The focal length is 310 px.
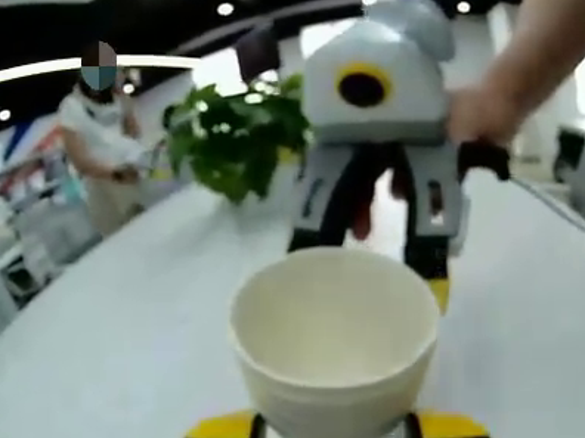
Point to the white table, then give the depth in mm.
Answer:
[89,387], 261 mm

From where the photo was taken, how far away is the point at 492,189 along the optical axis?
0.557 m

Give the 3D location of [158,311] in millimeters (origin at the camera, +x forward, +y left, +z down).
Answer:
(383, 183, 116)

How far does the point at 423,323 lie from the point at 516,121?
199mm

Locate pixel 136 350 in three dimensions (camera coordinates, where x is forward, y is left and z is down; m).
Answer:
(0.312, 0.187, 0.142)

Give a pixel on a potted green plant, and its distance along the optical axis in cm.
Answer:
[237, 137], 53.3 cm

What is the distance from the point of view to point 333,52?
0.139 meters

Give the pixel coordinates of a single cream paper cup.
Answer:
(333, 338)

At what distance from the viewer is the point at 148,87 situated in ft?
16.563

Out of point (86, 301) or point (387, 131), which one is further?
point (86, 301)

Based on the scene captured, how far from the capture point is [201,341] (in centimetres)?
30.5

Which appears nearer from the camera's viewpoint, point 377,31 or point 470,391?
point 377,31

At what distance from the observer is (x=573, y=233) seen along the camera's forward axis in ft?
1.089

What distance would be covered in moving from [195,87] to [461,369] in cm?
68.0

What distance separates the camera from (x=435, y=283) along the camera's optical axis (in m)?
0.136

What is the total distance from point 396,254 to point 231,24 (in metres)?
5.012

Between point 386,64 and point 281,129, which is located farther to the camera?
point 281,129

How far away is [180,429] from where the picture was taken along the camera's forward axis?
0.197m

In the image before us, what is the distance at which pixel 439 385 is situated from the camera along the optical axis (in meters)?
0.187

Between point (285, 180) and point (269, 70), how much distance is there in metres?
1.542

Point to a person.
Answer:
(98, 129)
